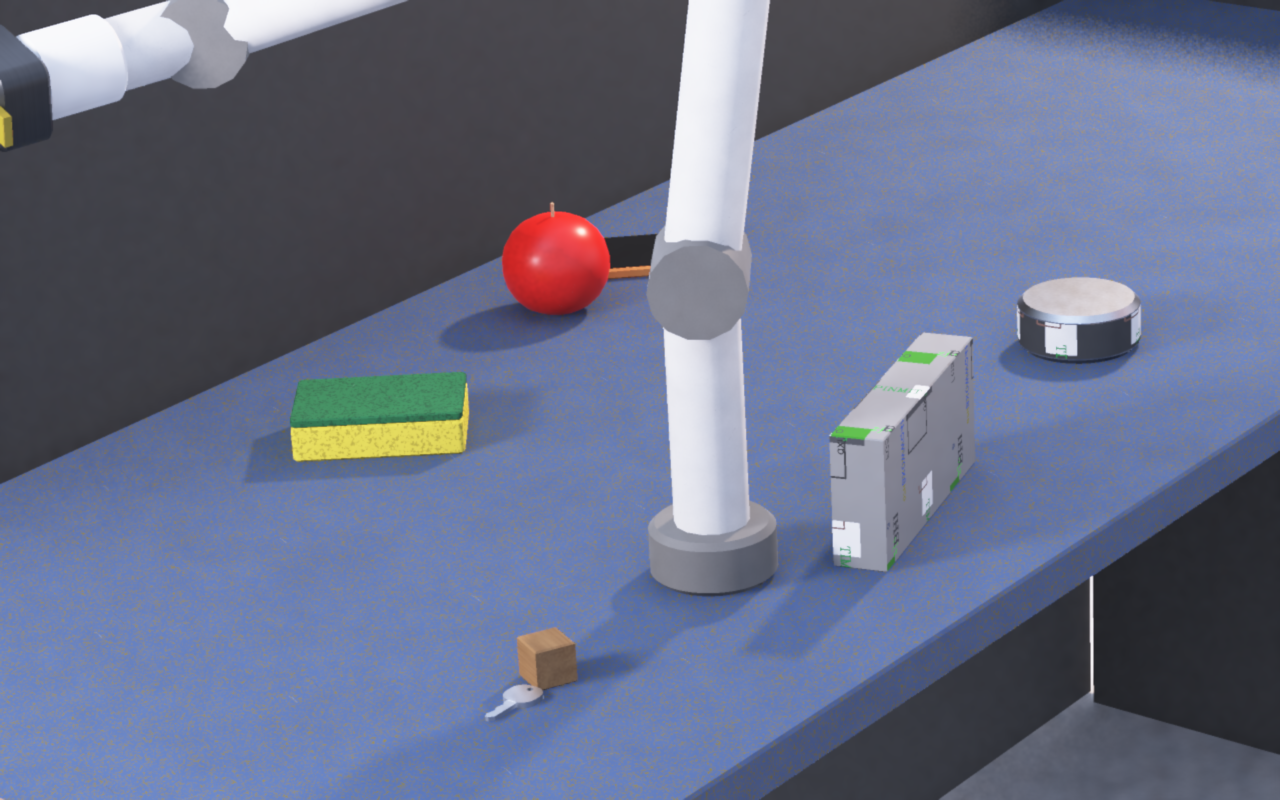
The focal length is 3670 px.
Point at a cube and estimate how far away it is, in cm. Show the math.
Position in the image: (547, 658)
Opposite edges: (519, 666), (575, 652)
Span in the image = √((575 − 519)² + (666 − 652)²) = 58 px
Actual span ≈ 3.4 cm
Distance = focal length × actual span ÷ span in the image = 3670 × 3.4 ÷ 58 = 215.1 cm
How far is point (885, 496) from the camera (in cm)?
220.5
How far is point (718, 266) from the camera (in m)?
2.128
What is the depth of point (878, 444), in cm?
219.2
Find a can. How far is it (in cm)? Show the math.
Position in the image: (1079, 320)
Opposite edges: (1017, 320), (1140, 320)
Span in the image = 1140 − 1017 = 123 px
Actual span ≈ 8.4 cm
Distance = focal length × actual span ÷ span in the image = 3670 × 8.4 ÷ 123 = 250.6 cm
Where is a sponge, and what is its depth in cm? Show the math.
Position in the image: (380, 417)
Opposite edges: (290, 421), (468, 412)
Span in the image = √((468 − 290)² + (421 − 412)²) = 178 px
Actual span ≈ 11.7 cm
Distance = focal length × actual span ÷ span in the image = 3670 × 11.7 ÷ 178 = 241.2 cm
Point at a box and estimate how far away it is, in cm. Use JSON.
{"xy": [902, 451], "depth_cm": 222.7}
